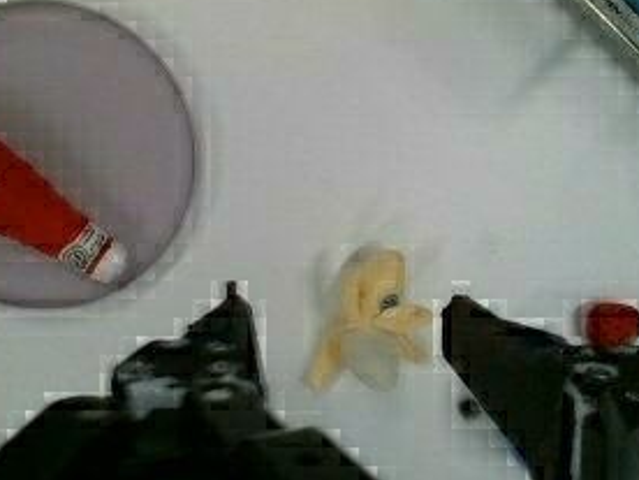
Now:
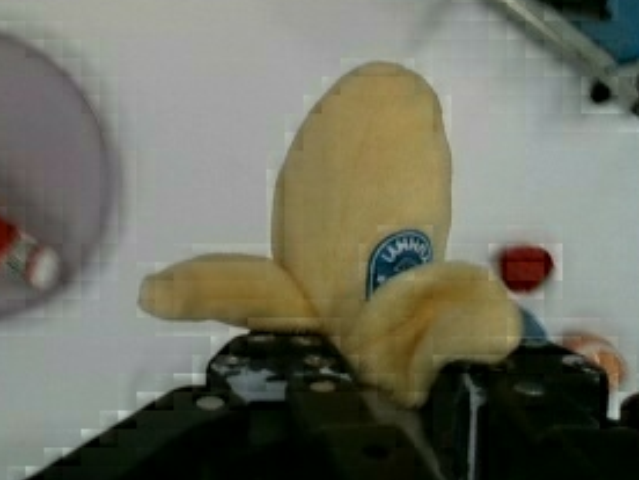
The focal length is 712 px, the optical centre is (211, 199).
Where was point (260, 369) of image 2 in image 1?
on the gripper
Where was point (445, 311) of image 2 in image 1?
moved
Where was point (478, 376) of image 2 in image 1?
on the gripper
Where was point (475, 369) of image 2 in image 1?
on the gripper
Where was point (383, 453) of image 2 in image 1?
on the gripper
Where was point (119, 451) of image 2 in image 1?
on the gripper
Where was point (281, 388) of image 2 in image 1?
on the gripper
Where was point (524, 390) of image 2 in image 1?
on the gripper
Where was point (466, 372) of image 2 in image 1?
on the gripper
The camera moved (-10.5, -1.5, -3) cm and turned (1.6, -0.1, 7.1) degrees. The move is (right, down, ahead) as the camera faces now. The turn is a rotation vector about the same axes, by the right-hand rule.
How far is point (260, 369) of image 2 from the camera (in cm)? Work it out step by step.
In image 1: it moves with the camera, so can't triangulate
Depth by eye ≈ 12.2 cm
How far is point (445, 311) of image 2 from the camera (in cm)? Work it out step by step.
In image 1: it moved, so can't triangulate
Depth by eye ≈ 14.2 cm
